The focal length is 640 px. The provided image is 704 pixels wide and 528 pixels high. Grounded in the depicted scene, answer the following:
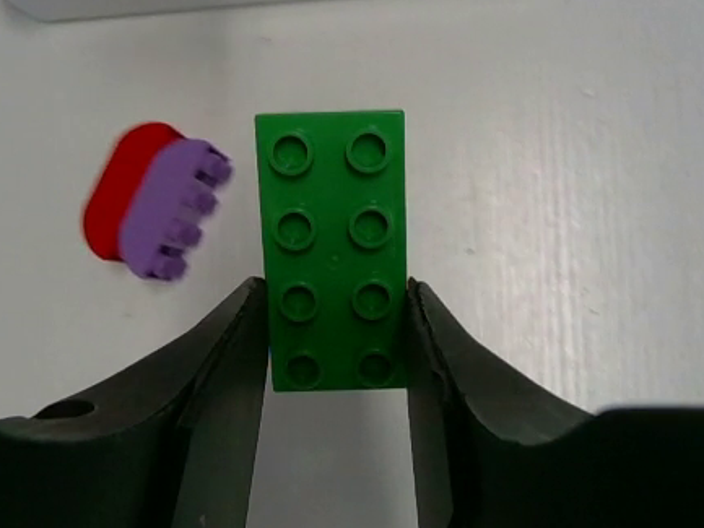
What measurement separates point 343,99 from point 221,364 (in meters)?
0.21

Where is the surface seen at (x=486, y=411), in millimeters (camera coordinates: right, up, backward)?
(16, -18, -77)

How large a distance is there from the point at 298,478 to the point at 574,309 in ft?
0.46

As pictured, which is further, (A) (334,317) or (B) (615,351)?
(B) (615,351)

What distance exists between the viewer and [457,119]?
28.6 cm

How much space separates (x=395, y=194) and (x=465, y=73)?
17.3 centimetres

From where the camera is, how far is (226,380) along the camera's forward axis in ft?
0.33

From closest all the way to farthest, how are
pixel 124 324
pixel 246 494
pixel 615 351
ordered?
pixel 246 494 → pixel 615 351 → pixel 124 324

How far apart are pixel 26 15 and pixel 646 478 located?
1.187 ft

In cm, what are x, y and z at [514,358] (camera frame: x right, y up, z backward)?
(7.0, -4.0, -27.6)

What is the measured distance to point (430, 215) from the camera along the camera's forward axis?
28.4 centimetres

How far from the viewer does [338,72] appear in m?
0.29

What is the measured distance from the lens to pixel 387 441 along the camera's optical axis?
0.918 feet

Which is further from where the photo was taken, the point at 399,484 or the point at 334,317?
the point at 399,484

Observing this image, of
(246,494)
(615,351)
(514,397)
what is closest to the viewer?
(514,397)

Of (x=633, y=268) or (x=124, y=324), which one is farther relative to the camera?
(x=124, y=324)

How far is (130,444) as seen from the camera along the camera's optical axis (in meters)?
0.06

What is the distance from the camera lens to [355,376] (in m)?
0.14

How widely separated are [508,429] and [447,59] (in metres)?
0.25

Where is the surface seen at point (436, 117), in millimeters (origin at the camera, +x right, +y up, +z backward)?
(39, 67, -287)

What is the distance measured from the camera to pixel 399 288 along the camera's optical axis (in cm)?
14.0

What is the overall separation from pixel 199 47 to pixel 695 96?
0.23 meters

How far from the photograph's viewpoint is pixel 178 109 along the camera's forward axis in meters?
0.30
